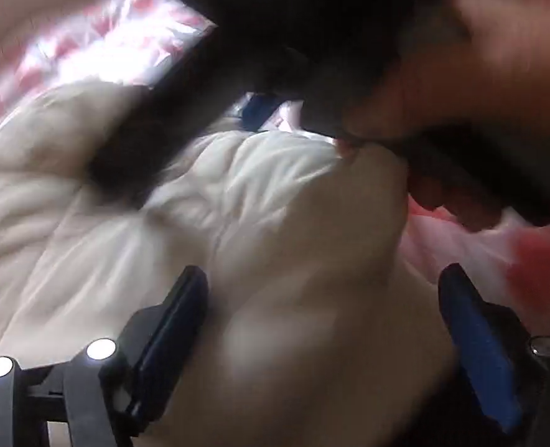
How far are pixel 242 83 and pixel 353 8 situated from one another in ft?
0.130

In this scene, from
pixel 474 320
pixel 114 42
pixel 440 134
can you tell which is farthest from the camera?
pixel 114 42

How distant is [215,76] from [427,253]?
183 millimetres

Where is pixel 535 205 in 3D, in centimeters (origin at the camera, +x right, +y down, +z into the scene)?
(8.4, -0.4, 10.4)

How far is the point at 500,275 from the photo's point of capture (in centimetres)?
22.1

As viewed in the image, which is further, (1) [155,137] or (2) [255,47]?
(1) [155,137]

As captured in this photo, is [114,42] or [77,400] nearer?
[77,400]

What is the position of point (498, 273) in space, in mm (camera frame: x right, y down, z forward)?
(145, 37, 222)

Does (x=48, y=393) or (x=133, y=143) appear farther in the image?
(x=133, y=143)

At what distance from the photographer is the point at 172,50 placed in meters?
0.606

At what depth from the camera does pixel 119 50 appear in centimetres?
69.9

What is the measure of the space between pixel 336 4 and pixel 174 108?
0.193 ft

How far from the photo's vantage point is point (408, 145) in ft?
0.400

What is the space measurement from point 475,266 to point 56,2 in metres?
1.337

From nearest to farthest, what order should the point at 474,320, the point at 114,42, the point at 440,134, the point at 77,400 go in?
1. the point at 77,400
2. the point at 474,320
3. the point at 440,134
4. the point at 114,42

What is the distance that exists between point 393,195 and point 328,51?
62 millimetres

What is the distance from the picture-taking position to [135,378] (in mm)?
77

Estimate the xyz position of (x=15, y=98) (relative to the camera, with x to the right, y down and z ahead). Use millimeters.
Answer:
(-574, -242, 659)

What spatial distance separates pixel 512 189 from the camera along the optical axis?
10.6 cm

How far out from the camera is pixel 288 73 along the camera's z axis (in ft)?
0.338

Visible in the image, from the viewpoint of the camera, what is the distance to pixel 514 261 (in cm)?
22.4

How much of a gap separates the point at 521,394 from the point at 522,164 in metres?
0.072

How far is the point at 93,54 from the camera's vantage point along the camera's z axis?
0.729m
